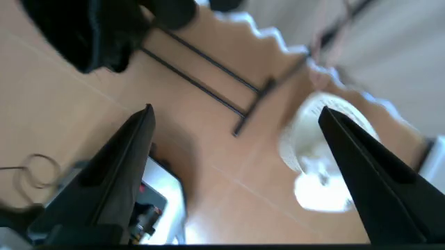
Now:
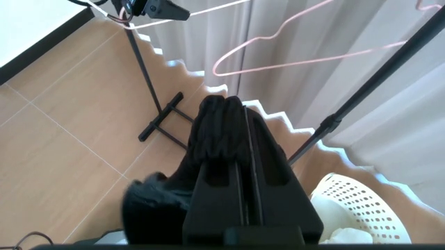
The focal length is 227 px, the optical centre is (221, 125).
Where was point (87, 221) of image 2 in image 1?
[84, 144]
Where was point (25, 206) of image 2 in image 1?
[20, 133]
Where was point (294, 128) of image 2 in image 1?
[287, 45]
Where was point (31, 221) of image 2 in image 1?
[30, 146]
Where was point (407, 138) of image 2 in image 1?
[404, 56]
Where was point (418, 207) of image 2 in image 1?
[397, 123]
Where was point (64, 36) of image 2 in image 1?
out of view
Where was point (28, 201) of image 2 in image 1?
[22, 128]
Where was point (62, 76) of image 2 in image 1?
out of view
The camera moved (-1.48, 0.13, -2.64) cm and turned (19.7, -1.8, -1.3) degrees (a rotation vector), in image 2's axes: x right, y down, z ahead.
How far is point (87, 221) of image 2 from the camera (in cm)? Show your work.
In image 1: (84, 144)
Lens distortion: small
Corrected for the turn = (84, 144) rotated by (-19.7, 1.8, 1.3) degrees = (80, 224)
Disparity in x = 80 - 87 = -7 px, too small to triangulate
Depth by eye: about 116.2 cm
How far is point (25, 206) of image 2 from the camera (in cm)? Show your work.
In image 1: (20, 133)
Lens distortion: small
Corrected for the turn = (20, 133) rotated by (-19.7, 1.8, 1.3) degrees = (18, 209)
Disparity in x = 18 - 25 = -7 px, too small to triangulate
Depth by eye: about 117.4 cm
